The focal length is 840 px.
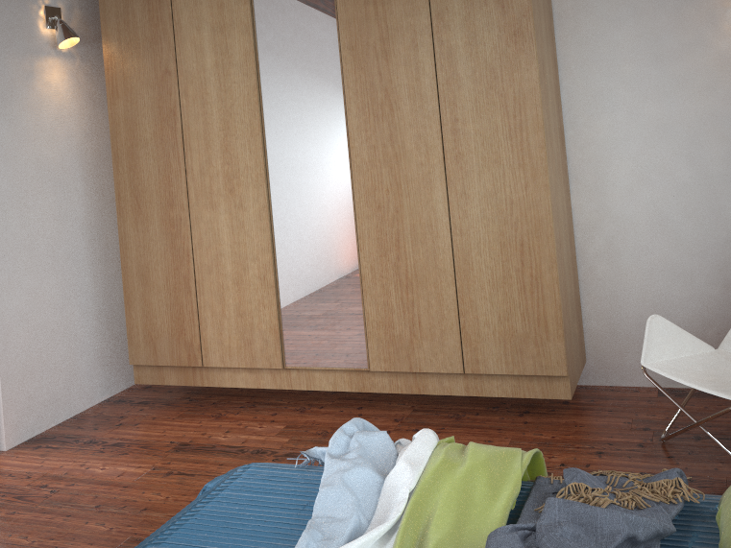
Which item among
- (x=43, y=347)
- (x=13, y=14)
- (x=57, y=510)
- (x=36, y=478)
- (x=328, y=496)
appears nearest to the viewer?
(x=328, y=496)

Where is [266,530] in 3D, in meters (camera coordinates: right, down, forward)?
(-0.26, 0.66, 2.36)

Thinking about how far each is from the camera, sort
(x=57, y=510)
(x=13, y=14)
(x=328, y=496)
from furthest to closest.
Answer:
(x=13, y=14) > (x=57, y=510) > (x=328, y=496)

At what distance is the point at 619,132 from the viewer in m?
3.91

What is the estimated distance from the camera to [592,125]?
12.9ft

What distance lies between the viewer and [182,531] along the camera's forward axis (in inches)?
94.3

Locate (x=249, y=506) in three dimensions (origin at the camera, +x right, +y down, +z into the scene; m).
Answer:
(-0.33, 0.63, 2.51)

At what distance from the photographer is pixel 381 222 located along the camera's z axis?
3787 millimetres

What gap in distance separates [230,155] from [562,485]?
2305 mm

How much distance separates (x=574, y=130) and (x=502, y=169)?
0.65m

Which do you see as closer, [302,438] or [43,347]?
[302,438]

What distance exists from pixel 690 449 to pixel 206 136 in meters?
2.48

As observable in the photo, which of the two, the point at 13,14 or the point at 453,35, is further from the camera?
the point at 13,14

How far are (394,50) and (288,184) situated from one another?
2.68ft

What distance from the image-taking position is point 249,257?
407 cm

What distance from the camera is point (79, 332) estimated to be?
4469 mm

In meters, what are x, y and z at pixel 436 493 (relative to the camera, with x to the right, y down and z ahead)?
(0.18, 0.55, 2.29)

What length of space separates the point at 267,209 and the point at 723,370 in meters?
2.04

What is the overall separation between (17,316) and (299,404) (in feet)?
4.64

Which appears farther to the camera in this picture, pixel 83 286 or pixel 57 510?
pixel 83 286

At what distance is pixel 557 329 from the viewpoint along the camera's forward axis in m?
3.60

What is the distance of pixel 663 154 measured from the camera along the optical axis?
3863mm

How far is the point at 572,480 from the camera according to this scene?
2.24 meters
